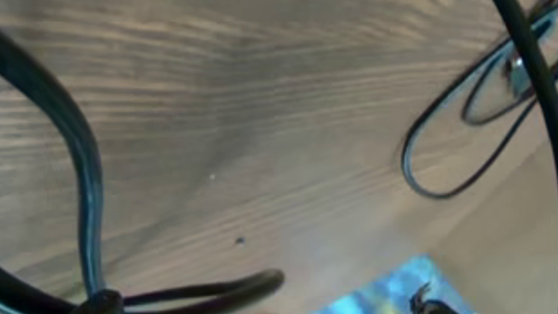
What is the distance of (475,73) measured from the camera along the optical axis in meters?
0.333

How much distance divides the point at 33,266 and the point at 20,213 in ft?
0.114

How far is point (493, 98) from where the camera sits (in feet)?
1.351

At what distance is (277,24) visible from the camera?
0.589 feet

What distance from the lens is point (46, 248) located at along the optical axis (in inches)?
7.76

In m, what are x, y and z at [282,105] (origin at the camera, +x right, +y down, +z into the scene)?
(0.001, -0.020, 0.223)

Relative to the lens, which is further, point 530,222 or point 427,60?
point 530,222

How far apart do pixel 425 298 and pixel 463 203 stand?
0.803 feet

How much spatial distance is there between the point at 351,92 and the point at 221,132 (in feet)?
0.231

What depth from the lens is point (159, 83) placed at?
166mm

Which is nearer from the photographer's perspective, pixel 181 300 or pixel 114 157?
pixel 114 157

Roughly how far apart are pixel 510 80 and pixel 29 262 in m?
0.319

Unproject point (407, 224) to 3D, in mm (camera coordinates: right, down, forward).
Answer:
(125, 65, 580)

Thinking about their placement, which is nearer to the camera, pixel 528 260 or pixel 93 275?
pixel 93 275

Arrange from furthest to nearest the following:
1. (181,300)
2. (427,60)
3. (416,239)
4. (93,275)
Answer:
1. (416,239)
2. (181,300)
3. (427,60)
4. (93,275)

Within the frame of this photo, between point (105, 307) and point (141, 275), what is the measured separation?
0.184 m

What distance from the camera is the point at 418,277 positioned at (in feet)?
2.963

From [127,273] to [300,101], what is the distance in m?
0.105

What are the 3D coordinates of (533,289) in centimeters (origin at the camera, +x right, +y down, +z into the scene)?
(33.8, 17.5, 79.2)

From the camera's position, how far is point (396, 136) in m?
0.342

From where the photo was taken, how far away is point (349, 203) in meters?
0.388

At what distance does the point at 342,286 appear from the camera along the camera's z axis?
0.621m

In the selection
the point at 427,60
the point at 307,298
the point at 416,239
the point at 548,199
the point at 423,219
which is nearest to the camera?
the point at 427,60
